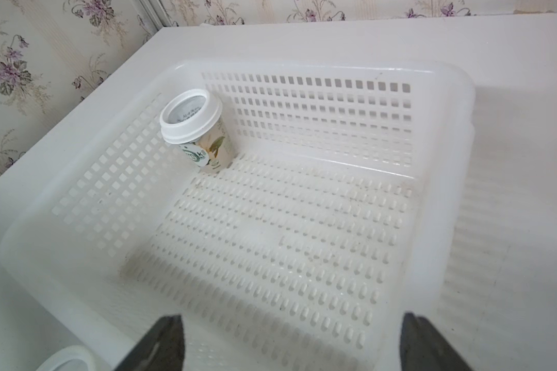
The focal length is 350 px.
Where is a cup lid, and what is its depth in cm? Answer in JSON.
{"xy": [191, 114], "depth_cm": 39.3}
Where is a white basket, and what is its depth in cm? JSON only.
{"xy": [294, 249], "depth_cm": 32.5}
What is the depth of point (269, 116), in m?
0.397
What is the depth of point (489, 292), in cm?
25.2
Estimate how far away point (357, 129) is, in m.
0.347
